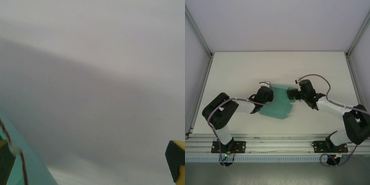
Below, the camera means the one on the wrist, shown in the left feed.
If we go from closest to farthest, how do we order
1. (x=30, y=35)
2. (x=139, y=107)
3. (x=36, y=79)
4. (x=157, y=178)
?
1. (x=157, y=178)
2. (x=139, y=107)
3. (x=36, y=79)
4. (x=30, y=35)

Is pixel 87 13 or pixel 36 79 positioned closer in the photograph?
pixel 36 79

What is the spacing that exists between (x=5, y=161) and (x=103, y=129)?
12.2 cm

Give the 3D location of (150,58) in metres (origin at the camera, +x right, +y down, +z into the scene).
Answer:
(0.085, -0.050, 0.221)

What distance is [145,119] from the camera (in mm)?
190

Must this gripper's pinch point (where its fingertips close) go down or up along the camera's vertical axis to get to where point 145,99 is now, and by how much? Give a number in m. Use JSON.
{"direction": "up", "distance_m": 0.027}

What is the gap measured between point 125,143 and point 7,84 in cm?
18.6

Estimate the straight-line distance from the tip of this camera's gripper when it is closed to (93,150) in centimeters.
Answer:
9.3

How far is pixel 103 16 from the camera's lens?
25.5 centimetres

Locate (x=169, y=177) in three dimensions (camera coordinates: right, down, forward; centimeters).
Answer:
(8.4, 9.3, 16.6)

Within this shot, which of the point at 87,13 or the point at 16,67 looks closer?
the point at 16,67

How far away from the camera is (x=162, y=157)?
0.567 ft

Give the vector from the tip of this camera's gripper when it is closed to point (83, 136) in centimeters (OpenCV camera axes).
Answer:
(-1.0, 2.0, 9.3)

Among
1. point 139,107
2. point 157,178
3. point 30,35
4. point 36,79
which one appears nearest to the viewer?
point 157,178

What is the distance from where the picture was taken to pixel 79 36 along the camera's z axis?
0.798 feet

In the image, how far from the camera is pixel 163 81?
0.676 ft

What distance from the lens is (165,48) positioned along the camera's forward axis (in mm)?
225

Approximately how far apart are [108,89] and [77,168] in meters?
0.106

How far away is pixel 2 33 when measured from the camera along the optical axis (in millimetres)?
258

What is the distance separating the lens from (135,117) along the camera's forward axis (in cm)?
19.1

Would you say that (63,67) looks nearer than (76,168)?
No

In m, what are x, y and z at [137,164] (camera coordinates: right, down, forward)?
(0.051, 0.082, 0.172)

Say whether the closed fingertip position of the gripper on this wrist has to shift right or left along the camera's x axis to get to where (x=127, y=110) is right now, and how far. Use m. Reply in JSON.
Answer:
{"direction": "right", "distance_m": 0.046}

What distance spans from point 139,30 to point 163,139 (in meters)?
0.166

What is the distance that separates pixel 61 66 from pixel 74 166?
0.454 feet

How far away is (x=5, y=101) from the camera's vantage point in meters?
0.211

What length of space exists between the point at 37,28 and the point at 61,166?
0.726ft
